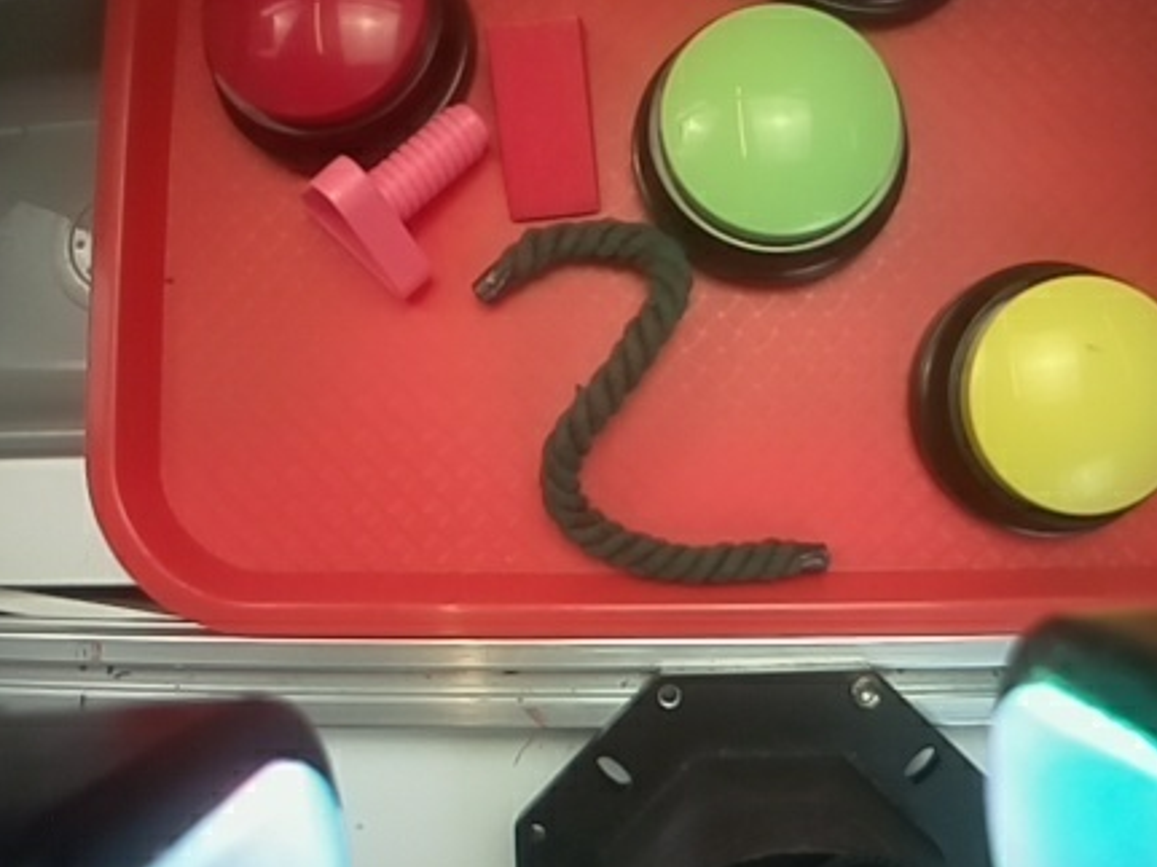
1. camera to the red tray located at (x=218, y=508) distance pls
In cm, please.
27.9 cm or so.
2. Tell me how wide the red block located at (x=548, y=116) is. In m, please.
roughly 0.030 m
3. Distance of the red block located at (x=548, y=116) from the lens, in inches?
The camera is 10.9 in from the red block located at (x=548, y=116).
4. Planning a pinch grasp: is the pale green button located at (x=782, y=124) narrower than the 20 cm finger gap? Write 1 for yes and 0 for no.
1
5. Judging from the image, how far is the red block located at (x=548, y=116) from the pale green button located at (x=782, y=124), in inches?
~3.0 in
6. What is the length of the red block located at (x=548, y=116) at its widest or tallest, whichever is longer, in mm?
I make the red block located at (x=548, y=116) about 60 mm.
